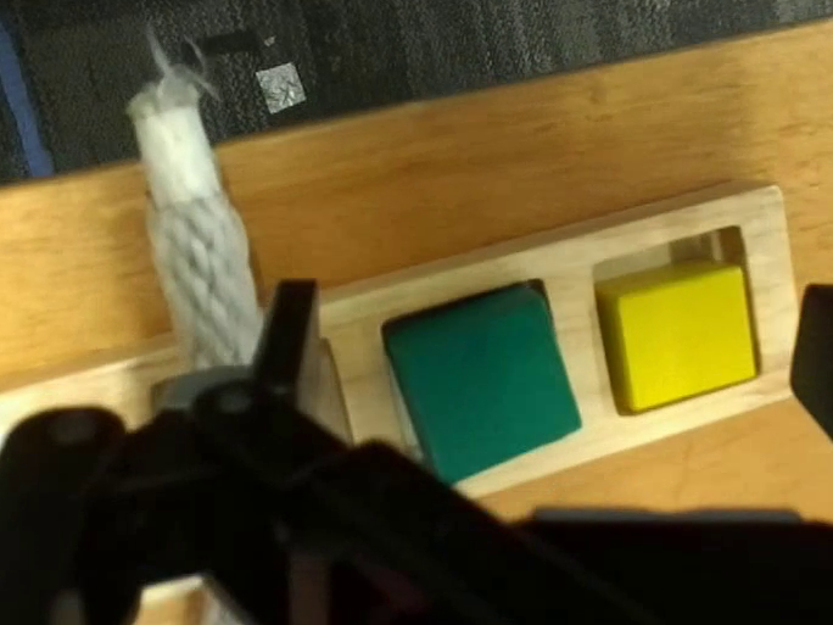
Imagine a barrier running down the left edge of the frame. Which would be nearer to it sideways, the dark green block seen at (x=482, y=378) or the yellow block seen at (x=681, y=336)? The dark green block.
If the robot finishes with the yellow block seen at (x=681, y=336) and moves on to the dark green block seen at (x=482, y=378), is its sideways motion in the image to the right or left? Left.
